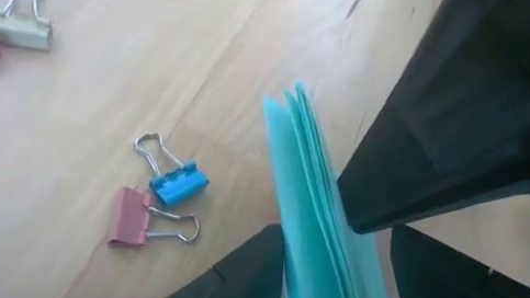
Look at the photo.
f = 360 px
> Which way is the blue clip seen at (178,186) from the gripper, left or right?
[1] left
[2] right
[1]
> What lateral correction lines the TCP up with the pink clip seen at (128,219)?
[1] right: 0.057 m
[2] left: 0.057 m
[2]
